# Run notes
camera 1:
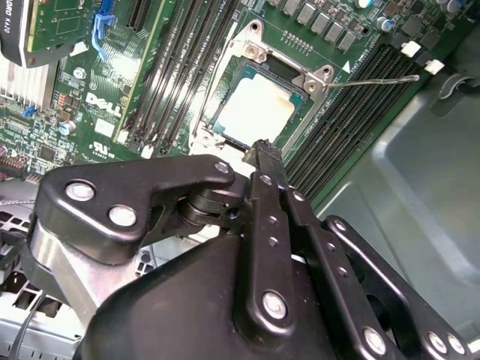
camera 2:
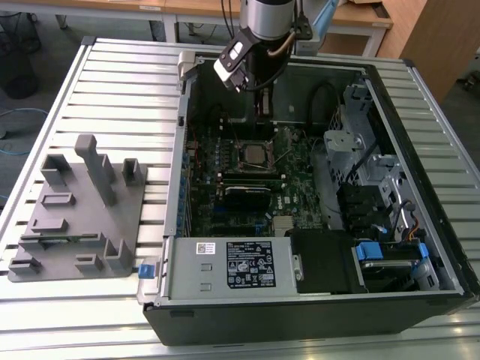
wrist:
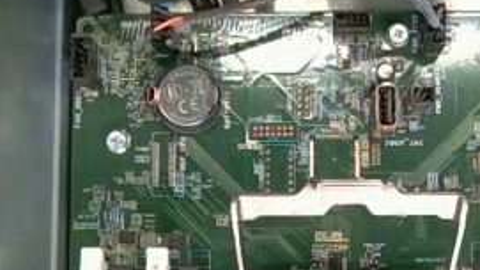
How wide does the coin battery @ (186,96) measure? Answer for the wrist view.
Approx. 22 mm
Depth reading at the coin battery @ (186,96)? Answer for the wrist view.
Approx. 231 mm
